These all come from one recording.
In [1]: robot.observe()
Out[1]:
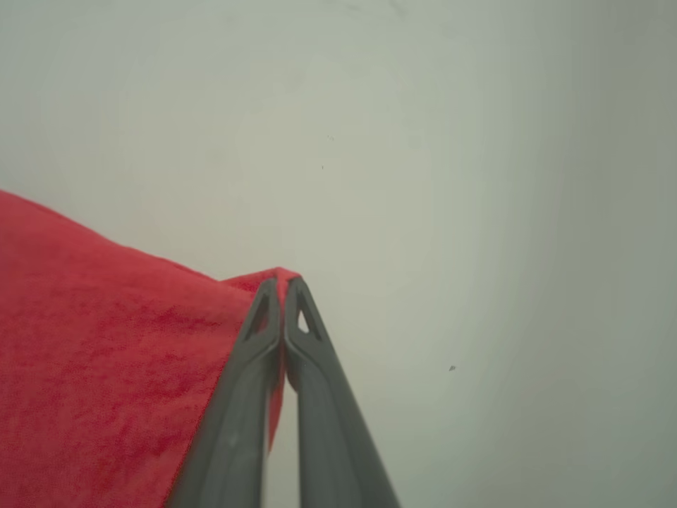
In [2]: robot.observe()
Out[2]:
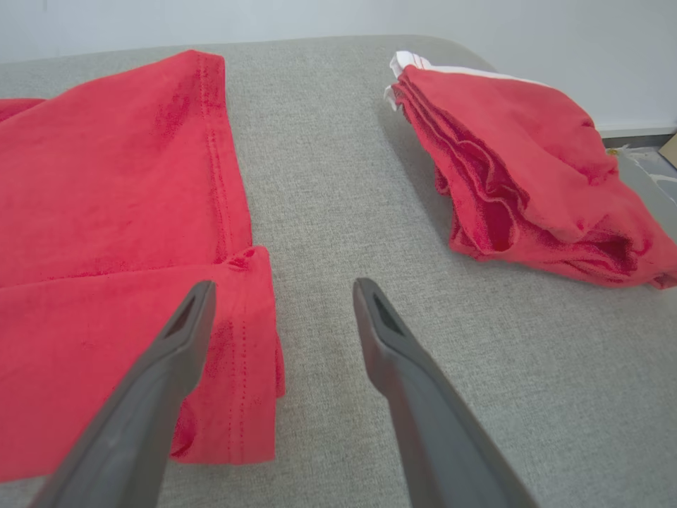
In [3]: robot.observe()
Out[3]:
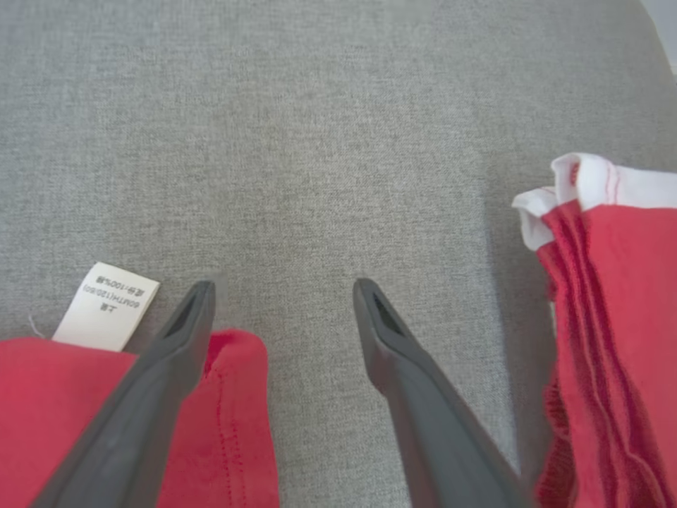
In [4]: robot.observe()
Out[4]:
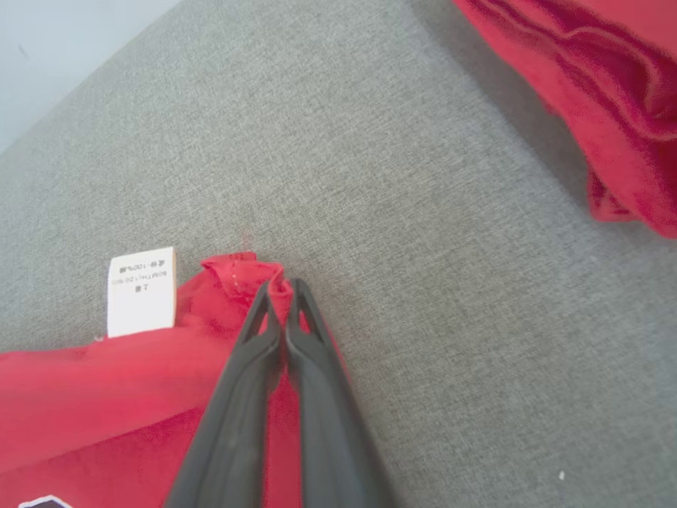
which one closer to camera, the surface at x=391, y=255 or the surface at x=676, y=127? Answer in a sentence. The surface at x=676, y=127 is closest.
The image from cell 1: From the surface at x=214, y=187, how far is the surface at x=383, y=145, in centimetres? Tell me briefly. 15.1 centimetres
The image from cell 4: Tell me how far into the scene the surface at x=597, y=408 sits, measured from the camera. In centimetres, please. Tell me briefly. Looks like 11.6 centimetres.
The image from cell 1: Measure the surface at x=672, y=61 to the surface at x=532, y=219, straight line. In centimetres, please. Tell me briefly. About 20.6 centimetres apart.
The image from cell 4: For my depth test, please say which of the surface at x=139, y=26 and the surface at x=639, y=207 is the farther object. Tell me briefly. the surface at x=139, y=26
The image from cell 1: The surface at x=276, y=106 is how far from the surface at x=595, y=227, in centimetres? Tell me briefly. Looks like 30.5 centimetres.
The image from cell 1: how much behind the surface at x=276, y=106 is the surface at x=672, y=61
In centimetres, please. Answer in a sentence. My estimate is 6.4 centimetres.
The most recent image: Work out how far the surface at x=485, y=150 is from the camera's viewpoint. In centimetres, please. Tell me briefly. Around 14.9 centimetres.
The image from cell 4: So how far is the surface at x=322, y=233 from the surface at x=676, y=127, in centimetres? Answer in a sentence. It comes to 11.1 centimetres.
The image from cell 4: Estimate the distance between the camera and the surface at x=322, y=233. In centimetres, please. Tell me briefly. Roughly 15.4 centimetres.
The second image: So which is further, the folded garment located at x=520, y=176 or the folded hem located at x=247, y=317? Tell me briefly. the folded garment
